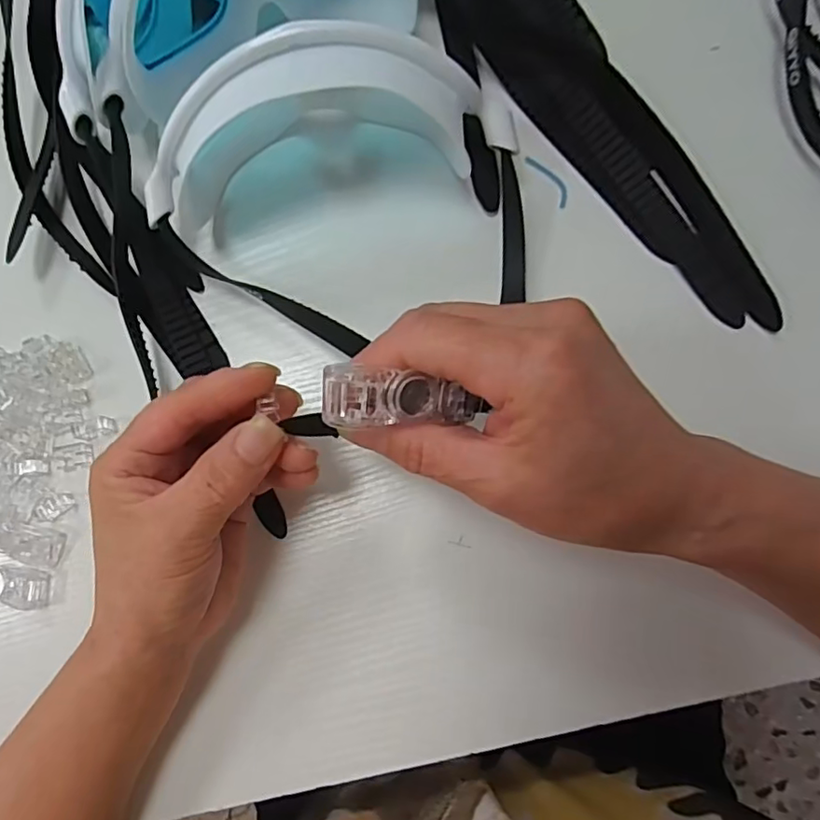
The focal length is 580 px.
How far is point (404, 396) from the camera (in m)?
0.17
